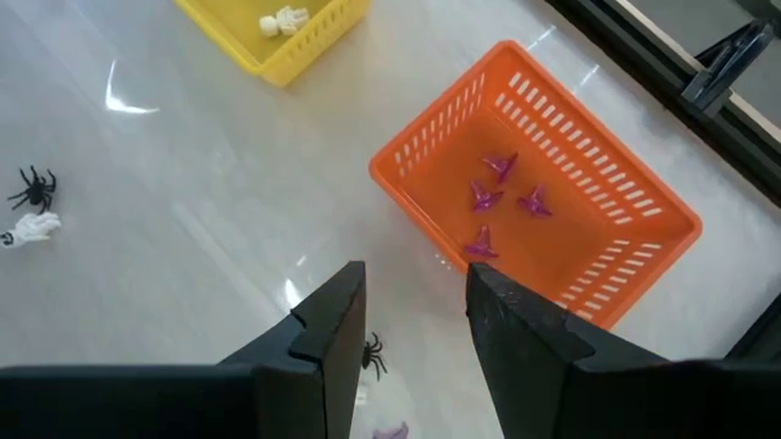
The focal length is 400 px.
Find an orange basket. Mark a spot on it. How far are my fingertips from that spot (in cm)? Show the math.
Where the fingertips would meet: pixel (427, 286), depth ≈ 10.9 cm
Orange basket: pixel (610, 255), depth ≈ 25.0 cm
Ahead = object depth - fingertip depth = 25.0 - 10.9 = 14.1 cm
Right of the fingertips ≈ 13.0 cm
Down from the fingertips ≈ 0.5 cm
Distance = √(ahead² + right² + down²) = √(14.1² + 13.0² + 0.5²) = 19.2 cm
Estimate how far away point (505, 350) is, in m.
0.082
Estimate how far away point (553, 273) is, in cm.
26.3
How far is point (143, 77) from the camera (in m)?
0.282
